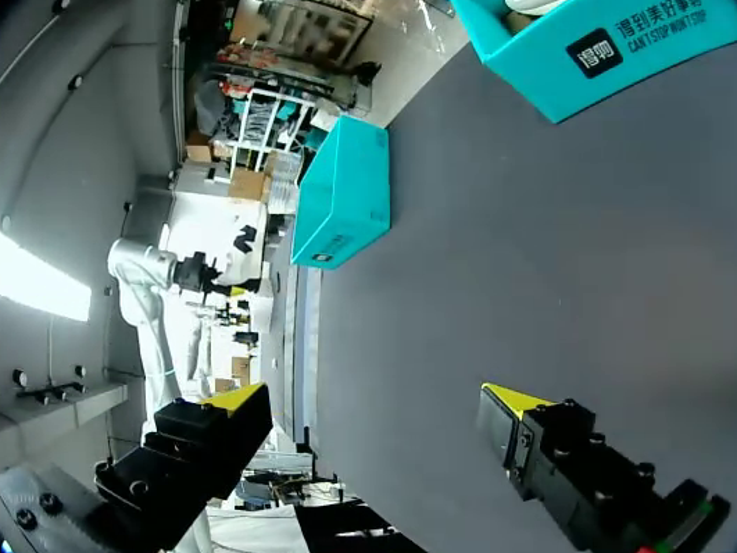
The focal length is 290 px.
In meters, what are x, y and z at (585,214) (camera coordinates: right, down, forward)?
(0.237, -0.070, 0.251)

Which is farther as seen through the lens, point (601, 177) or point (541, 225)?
point (541, 225)

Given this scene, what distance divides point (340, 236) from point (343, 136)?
0.244 m

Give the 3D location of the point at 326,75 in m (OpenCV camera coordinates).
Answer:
(-0.511, -2.396, 2.866)

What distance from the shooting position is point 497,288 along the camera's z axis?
359mm

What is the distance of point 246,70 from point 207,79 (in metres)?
0.484

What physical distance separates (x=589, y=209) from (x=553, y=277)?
9.0 cm

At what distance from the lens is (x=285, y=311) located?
1631mm

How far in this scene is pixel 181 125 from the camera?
3.599 meters

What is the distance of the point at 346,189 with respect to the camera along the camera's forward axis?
609 millimetres

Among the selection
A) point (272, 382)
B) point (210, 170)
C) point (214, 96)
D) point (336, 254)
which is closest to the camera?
point (336, 254)

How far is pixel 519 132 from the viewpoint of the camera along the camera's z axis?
33.9 cm

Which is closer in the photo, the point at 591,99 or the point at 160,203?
the point at 591,99

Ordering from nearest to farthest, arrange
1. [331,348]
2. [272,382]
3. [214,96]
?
[331,348] → [272,382] → [214,96]

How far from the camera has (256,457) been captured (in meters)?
1.822

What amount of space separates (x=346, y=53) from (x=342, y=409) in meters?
5.716

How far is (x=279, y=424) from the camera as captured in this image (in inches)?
62.21

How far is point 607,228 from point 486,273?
0.601 ft

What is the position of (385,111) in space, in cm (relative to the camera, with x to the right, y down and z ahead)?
(16.2, -170.1, 267.2)

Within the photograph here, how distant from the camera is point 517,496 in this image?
9.94 inches

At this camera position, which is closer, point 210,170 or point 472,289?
point 472,289

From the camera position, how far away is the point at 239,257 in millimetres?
703

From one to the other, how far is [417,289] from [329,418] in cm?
56.4
